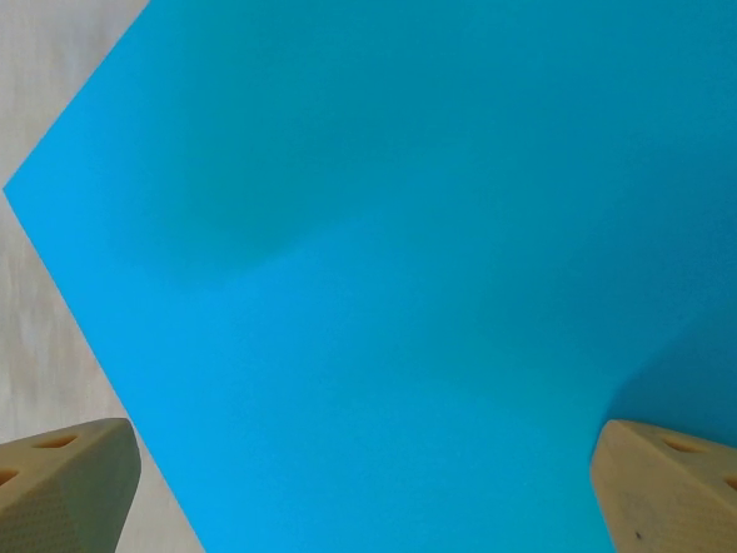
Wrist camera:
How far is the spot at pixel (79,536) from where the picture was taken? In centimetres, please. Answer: 7.8 centimetres
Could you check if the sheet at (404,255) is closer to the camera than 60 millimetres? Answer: no
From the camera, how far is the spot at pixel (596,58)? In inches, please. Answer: 3.1 inches
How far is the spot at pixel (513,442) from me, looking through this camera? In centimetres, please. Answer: 10.3 centimetres
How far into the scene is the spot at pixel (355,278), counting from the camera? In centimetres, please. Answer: 10.8 centimetres
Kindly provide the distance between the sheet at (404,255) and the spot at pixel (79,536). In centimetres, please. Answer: 7.4 centimetres
